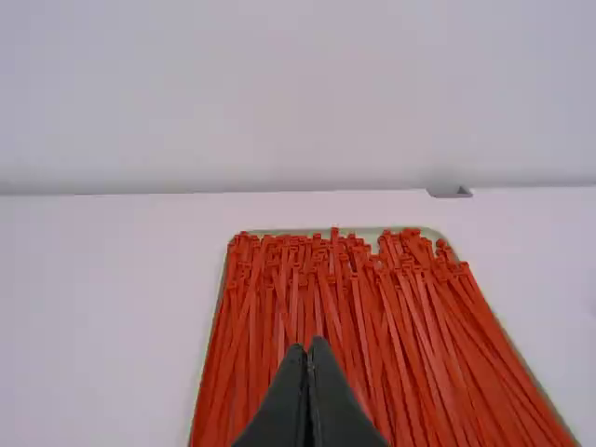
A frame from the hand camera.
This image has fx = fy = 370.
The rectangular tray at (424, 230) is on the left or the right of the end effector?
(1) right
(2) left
(1)
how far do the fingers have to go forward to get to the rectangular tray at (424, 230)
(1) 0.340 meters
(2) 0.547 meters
(1)
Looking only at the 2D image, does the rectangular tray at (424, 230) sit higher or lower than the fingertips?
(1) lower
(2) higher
(2)
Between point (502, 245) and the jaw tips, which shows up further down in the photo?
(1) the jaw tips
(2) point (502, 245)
(1)
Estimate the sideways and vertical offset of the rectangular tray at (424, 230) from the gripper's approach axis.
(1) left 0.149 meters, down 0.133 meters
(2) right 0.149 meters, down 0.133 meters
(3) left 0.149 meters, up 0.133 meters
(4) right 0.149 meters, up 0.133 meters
(2)
